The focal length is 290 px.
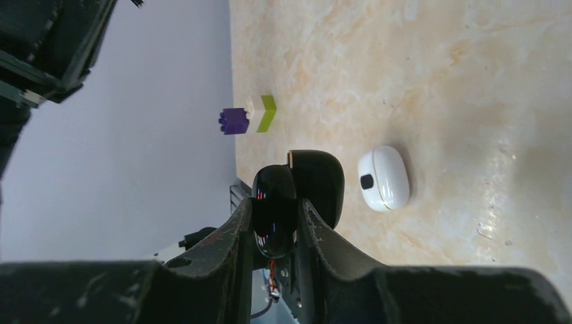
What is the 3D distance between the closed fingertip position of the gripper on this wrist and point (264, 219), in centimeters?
1.8

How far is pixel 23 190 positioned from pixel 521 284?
0.84m

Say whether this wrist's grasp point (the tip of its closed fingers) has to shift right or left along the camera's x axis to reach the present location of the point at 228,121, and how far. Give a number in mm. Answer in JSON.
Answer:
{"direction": "left", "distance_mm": 89}

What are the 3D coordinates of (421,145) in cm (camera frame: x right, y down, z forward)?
(10.4, -1.4, 22.3)

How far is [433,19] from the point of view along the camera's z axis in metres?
0.20

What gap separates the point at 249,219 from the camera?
0.377 feet

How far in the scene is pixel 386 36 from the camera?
0.24 metres

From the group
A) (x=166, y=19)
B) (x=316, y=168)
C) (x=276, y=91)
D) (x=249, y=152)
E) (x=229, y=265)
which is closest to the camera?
(x=229, y=265)

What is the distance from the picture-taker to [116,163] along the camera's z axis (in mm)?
685

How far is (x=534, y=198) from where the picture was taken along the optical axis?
0.16 m

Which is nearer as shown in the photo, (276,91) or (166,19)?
(276,91)

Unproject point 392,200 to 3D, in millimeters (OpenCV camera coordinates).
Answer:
(84, 28, 228)

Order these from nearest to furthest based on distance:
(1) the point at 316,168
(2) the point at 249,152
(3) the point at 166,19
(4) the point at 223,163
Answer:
(1) the point at 316,168, (2) the point at 249,152, (3) the point at 166,19, (4) the point at 223,163

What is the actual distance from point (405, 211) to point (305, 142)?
17.9cm

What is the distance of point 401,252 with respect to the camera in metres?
0.25

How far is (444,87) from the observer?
0.20 m

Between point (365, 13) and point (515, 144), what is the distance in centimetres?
17.3

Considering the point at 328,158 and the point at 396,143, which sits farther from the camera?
the point at 396,143

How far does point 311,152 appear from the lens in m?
0.15

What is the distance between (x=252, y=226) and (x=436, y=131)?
0.16 metres

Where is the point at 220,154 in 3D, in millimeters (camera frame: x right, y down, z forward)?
(-177, -26, 785)

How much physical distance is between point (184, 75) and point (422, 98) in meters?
0.63

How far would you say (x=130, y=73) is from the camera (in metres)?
0.67

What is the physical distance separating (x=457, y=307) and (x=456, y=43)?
207mm

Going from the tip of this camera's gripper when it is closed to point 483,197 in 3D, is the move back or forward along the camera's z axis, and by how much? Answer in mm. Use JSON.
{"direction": "forward", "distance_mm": 34}

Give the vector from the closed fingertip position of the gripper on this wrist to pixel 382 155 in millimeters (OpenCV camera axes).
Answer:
(82, -27, 86)

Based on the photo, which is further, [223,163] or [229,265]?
[223,163]
